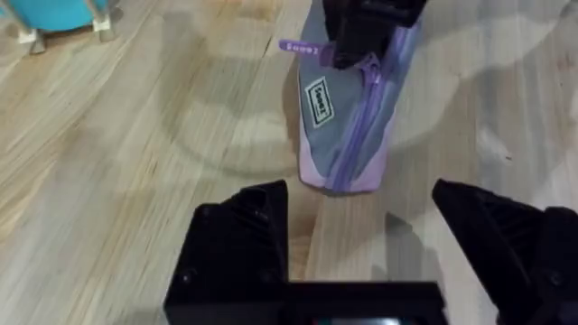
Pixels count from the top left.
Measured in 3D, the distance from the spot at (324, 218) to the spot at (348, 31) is 157 millimetres.
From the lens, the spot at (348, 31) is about 166 millimetres away.
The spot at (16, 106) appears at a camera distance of 301 millimetres.
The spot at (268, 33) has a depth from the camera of 362 millimetres.
